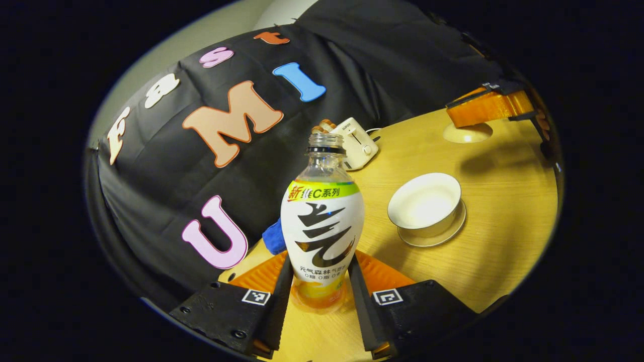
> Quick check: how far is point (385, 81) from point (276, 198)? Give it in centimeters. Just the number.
80.7
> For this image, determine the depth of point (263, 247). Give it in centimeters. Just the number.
48.6
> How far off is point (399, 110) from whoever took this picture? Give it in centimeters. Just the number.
67.4
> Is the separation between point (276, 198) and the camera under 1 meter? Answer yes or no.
Yes
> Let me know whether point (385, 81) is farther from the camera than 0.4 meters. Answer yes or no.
Yes
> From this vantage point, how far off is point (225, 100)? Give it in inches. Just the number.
19.4
